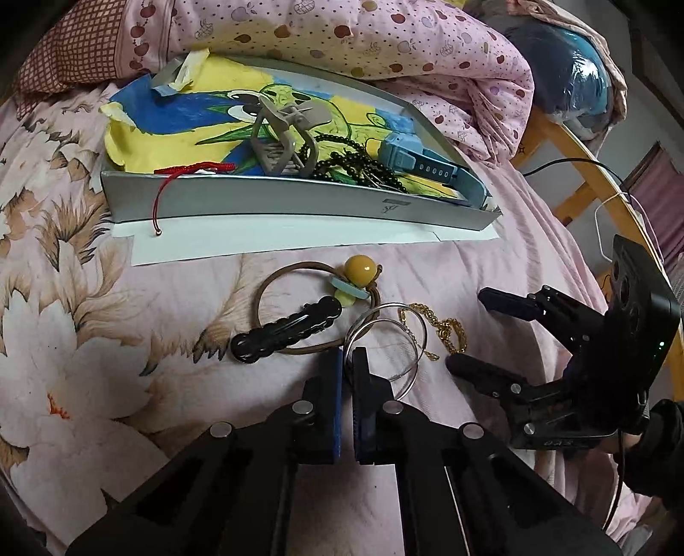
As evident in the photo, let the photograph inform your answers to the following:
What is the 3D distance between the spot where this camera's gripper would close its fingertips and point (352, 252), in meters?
0.07

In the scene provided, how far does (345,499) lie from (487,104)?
1.867ft

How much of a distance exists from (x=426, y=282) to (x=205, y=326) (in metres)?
0.14

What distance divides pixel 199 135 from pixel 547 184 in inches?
26.16

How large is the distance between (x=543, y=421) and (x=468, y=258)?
0.530ft

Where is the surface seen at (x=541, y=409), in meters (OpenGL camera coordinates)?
(0.114, -0.070, -0.107)

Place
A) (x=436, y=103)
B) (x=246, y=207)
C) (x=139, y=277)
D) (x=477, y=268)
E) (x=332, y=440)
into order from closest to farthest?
(x=332, y=440) < (x=139, y=277) < (x=246, y=207) < (x=477, y=268) < (x=436, y=103)

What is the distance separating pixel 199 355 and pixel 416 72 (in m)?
0.41

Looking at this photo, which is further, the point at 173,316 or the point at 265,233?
the point at 265,233

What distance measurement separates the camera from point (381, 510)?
87mm

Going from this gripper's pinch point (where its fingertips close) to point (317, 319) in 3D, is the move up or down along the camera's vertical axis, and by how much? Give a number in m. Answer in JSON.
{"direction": "up", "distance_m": 0.020}

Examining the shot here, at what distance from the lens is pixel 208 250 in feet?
0.40

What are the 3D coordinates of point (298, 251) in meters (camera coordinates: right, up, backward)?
(-0.026, 0.021, -0.147)

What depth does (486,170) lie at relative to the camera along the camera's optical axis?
15.72 inches

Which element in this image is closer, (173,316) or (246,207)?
(173,316)

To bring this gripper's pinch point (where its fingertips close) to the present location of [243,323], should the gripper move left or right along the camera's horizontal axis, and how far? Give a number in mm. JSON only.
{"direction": "left", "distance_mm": 45}

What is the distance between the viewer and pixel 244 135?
0.18 m

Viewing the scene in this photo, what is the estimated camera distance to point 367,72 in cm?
26.9

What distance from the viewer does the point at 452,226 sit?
243mm

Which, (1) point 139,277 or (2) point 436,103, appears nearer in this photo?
(1) point 139,277

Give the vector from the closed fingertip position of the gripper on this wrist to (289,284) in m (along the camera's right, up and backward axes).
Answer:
(-0.027, 0.037, -0.002)

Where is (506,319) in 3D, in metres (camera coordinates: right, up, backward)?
(0.147, -0.028, -0.203)

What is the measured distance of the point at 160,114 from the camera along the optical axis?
0.14 meters

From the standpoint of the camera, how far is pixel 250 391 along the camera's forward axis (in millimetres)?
97

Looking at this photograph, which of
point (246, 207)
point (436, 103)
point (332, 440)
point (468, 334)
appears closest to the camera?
point (332, 440)

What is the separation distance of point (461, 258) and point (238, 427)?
0.22 m

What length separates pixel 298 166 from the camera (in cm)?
17.7
